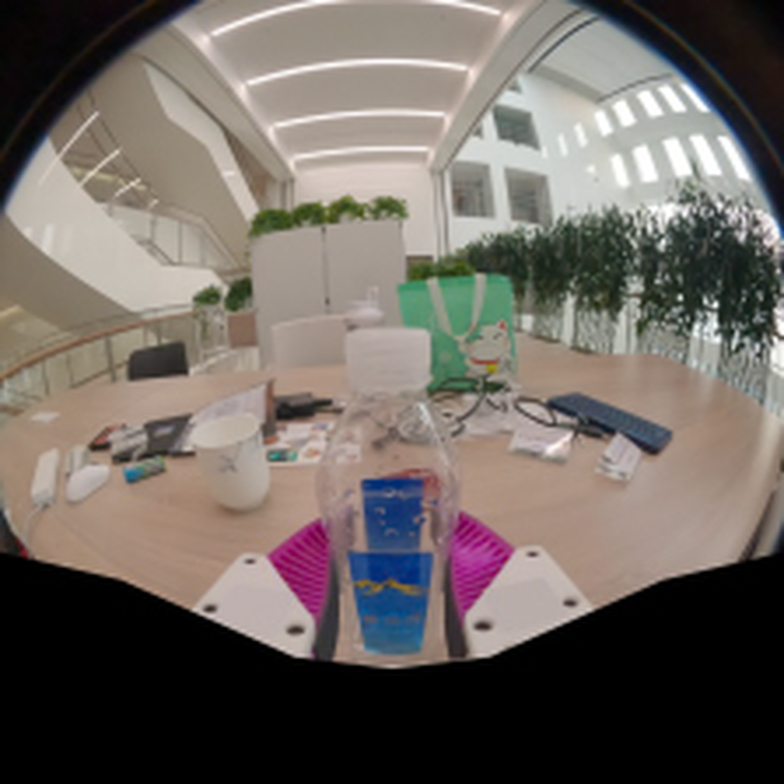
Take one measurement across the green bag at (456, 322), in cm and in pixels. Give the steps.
Actual span ≈ 21.7 cm
Edge pixels: (453, 279), (462, 377)
Apparent span = √((462 − 453)² + (377 − 279)²) = 98 px
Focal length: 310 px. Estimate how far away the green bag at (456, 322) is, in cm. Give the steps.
Depth = focal length × actual span ÷ apparent span = 310 × 21.7 ÷ 98 = 68.6 cm
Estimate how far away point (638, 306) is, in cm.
194.1
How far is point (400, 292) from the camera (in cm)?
67.0
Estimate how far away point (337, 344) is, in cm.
109.9
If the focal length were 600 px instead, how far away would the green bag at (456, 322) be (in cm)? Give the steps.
Depth = focal length × actual span ÷ apparent span = 600 × 21.7 ÷ 98 = 132.9 cm
